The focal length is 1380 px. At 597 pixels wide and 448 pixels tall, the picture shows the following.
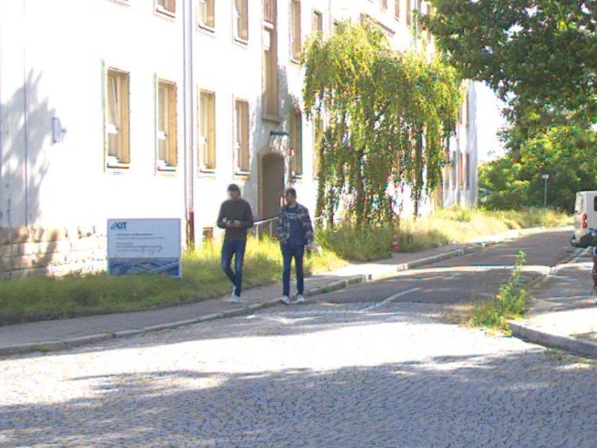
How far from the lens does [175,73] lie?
3345 centimetres

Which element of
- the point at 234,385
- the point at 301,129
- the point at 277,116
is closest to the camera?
the point at 234,385

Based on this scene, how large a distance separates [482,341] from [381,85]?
90.5ft

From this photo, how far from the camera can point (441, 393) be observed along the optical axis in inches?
440

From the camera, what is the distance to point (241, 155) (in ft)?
128

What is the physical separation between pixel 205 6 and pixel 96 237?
9.47 meters

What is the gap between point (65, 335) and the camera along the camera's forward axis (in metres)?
18.2

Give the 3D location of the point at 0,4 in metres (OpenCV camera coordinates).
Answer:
(-5.13, -3.65, 24.91)

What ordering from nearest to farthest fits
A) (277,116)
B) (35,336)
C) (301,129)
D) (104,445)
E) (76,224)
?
(104,445)
(35,336)
(76,224)
(277,116)
(301,129)

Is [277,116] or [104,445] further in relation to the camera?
[277,116]

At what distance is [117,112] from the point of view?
3058 centimetres

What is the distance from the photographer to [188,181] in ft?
112

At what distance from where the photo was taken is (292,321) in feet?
61.4

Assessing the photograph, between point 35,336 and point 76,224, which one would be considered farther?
point 76,224

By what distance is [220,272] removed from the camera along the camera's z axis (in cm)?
2586

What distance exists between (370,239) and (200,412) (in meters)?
27.6

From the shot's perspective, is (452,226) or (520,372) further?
(452,226)

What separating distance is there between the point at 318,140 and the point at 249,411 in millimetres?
37440

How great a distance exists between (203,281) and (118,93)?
7341mm

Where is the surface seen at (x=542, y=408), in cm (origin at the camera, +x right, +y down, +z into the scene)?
(182, 132, 1016)

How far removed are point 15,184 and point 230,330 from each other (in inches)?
362

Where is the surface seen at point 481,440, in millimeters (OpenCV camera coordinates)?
(1184, 1344, 8869)

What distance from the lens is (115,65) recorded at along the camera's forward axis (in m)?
29.8
